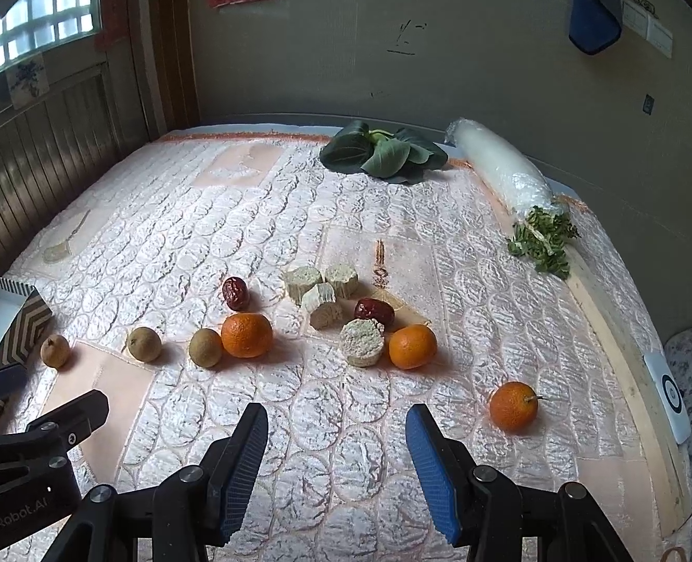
**In this photo, does the spot at pixel (271, 484) lie less than 10 in from the point the shot was taken from?**
Yes.

**For this image, determine the depth of the spot at pixel (256, 73).**
23.0 in.

**What depth would a depth sensor at the camera report for the spot at pixel (297, 56)?**
21.7 in.

**Which is nearer in depth, the spot at pixel (464, 353) or the spot at pixel (335, 252)?**
The spot at pixel (464, 353).

**What is the distance between the camera and the spot at pixel (259, 512)?**
5.1 in.

